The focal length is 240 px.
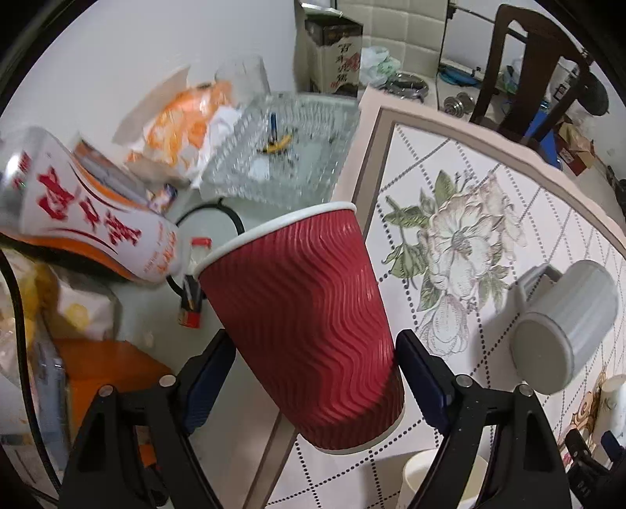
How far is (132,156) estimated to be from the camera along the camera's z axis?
18.1 cm

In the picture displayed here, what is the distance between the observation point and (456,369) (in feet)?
0.552

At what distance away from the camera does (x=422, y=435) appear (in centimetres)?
15.7

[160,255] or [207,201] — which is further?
[207,201]

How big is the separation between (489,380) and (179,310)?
29.6cm

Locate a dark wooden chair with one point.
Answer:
(520, 67)

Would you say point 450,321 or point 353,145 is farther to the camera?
point 353,145

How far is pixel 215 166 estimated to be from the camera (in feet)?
0.703

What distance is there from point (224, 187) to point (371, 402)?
216mm

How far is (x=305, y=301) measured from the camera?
0.078m

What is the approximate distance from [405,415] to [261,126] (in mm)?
316

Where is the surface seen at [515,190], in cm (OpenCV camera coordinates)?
(23.4, -8.7, 19.7)

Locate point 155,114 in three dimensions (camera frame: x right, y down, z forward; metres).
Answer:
(-0.177, -0.168, 0.183)

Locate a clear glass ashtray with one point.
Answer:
(290,153)

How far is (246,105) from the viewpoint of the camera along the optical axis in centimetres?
22.1

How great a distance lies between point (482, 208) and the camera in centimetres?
19.7

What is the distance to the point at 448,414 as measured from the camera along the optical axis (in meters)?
0.060

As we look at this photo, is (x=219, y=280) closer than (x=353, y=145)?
Yes

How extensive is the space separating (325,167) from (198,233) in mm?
140
